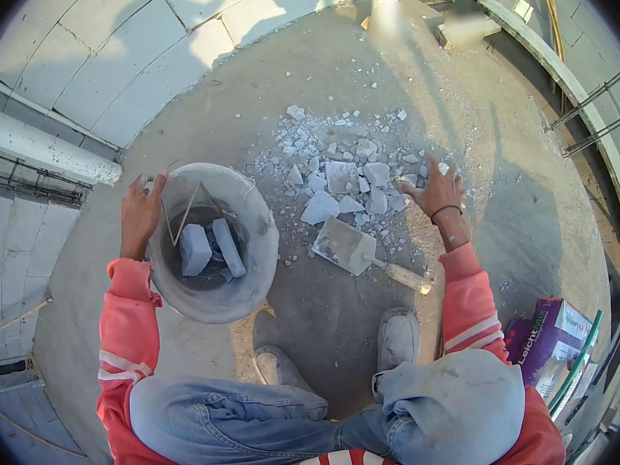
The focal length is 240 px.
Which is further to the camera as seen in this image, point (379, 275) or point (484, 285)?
point (379, 275)

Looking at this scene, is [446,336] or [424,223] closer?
[446,336]

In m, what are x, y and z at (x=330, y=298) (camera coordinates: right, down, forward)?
(0.049, 0.161, 0.560)

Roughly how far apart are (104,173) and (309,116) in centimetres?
73.7

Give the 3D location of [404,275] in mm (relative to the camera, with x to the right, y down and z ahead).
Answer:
(212, 95, 497)

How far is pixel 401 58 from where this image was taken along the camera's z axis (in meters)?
0.615

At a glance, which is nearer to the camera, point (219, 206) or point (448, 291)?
point (448, 291)

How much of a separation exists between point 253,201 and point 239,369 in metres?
0.466

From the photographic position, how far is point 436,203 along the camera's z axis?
0.375m

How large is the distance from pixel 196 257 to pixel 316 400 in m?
0.411

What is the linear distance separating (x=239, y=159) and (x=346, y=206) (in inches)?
12.61

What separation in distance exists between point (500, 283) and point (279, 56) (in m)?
1.010

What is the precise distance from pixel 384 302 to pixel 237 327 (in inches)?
15.26

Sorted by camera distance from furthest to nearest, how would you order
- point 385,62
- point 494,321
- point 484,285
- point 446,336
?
1. point 385,62
2. point 446,336
3. point 484,285
4. point 494,321

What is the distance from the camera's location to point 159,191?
0.307 metres

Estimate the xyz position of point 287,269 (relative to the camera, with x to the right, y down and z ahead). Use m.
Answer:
(-0.054, 0.091, 0.578)

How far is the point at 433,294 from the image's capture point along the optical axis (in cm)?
52.9

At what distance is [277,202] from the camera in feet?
1.954

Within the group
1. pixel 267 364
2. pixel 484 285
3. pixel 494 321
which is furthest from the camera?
pixel 267 364

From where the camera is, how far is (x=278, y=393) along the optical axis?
0.358m

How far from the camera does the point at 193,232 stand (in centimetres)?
45.2

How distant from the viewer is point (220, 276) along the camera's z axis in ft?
1.785

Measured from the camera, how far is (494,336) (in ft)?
0.863
